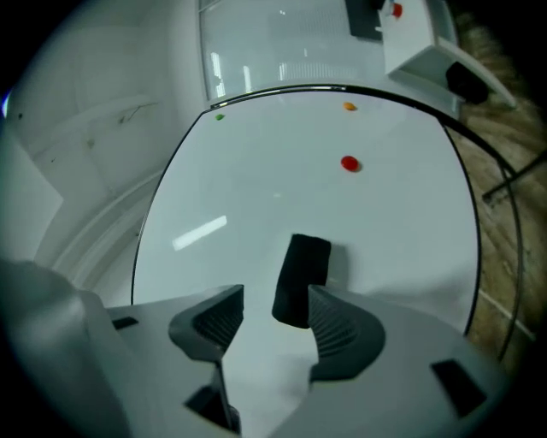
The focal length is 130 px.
(1) The whiteboard located at column 256, row 171 is how far from the spot at column 257, row 115 in cm? Number only.
Solution: 20.8
(2) Determine whether the spot at column 281, row 115 is located at a distance greater than 16 centimeters from the camera.
Solution: yes
(3) How far off is the whiteboard located at column 256, row 171 from whoever took this picture in cm? Number only.
Solution: 24.0
(4) What's the distance to the spot at column 179, row 265 from the camera position in cm? Number only.
Solution: 22.8
(5) closest to cam between the spot at column 378, row 136 and the spot at column 170, row 254?
Solution: spot at column 378, row 136
(6) How far off is the spot at column 156, row 235 from the spot at column 179, row 265 in cm? Number only.
Solution: 13.9
(7) Using depth, how far is the spot at column 170, row 254 from the spot at column 378, row 136 in cm? Number only.
Solution: 51.8
